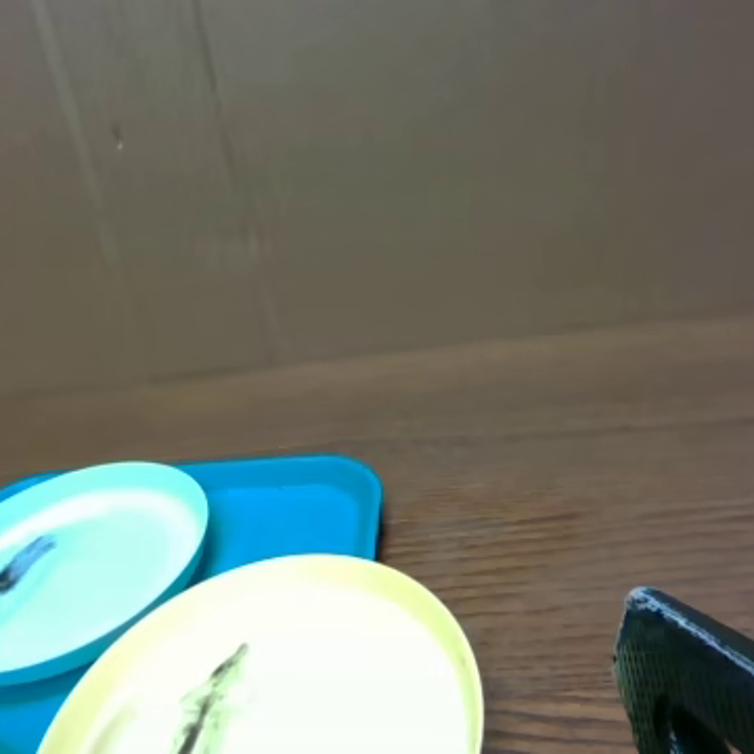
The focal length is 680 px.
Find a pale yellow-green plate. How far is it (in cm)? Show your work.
Position in the image: (359, 681)
Endpoints: (105, 654), (472, 654)
Span in pixels = 472 − 105 = 367 px
Real span ≈ 16.8 cm
Distance = focal length × real span / span in pixels = 680 × 16.8 / 367 = 31.1 cm
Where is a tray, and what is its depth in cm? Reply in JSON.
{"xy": [298, 503], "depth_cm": 43.5}
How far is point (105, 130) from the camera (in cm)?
60.2
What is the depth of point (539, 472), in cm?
41.7
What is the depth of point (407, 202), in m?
0.577
